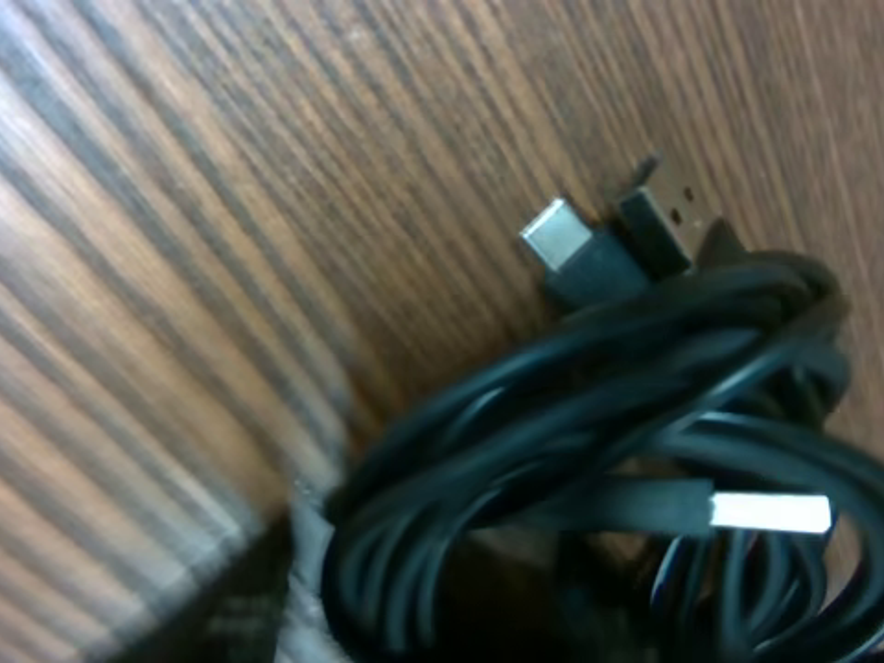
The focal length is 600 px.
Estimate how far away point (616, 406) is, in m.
0.075
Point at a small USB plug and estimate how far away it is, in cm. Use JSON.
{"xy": [597, 277], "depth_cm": 8.6}
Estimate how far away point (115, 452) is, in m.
0.088
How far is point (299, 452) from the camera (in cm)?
9.4
